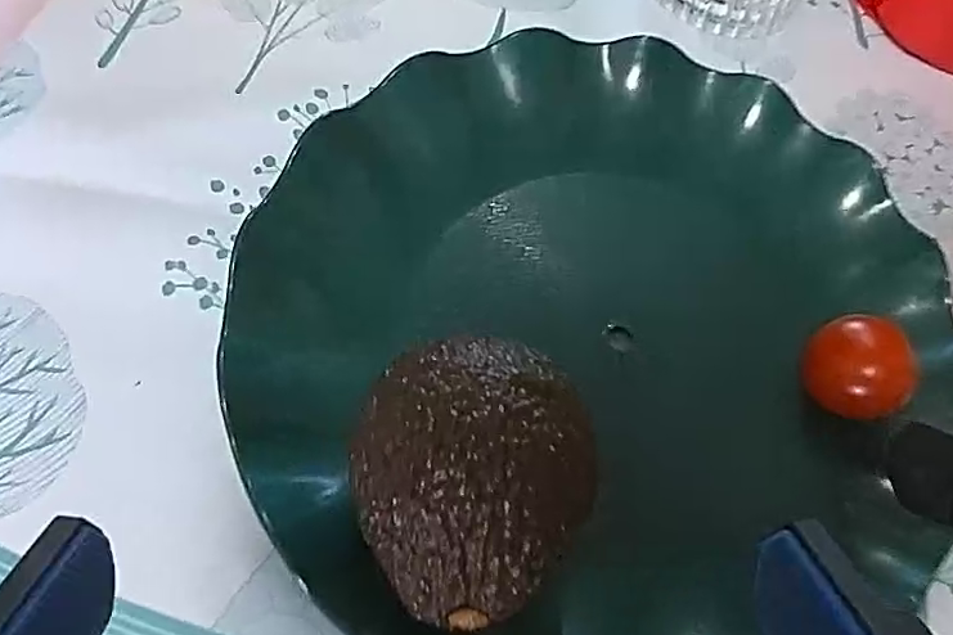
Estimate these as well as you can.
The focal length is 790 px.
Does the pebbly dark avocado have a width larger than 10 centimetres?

no

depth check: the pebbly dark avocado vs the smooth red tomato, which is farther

the smooth red tomato

